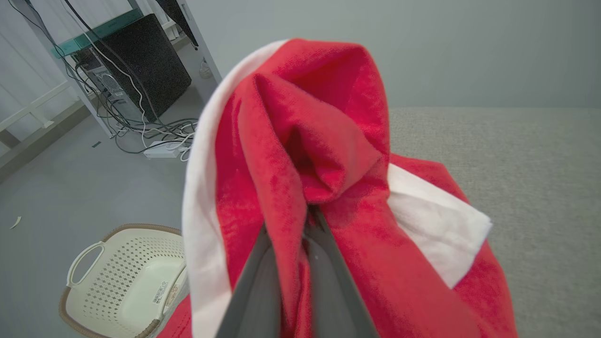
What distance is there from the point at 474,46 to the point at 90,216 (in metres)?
1.278

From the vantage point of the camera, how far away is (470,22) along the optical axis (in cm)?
40.6

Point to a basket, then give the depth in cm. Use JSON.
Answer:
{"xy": [126, 278], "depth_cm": 57.3}

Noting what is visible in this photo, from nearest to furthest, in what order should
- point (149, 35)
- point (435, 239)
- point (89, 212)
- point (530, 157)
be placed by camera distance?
point (435, 239) → point (530, 157) → point (89, 212) → point (149, 35)

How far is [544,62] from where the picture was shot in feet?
1.325

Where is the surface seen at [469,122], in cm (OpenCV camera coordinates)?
(18.0, -4.9, 24.3)

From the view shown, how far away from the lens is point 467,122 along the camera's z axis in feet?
0.799

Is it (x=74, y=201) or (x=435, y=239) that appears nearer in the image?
(x=435, y=239)

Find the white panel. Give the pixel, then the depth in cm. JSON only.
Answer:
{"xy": [437, 230], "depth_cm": 10.7}

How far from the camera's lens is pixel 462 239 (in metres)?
0.106

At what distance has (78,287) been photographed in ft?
1.579

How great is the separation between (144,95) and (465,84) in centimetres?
130.7

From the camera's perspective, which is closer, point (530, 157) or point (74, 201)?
point (530, 157)

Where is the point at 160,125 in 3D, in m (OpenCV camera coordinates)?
(-0.726, -0.228, 1.197)

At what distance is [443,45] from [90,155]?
5.273 feet

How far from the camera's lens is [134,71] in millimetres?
1069

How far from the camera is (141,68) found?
3.654 ft

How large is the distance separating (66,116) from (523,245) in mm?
2175

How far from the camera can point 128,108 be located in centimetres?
114.2
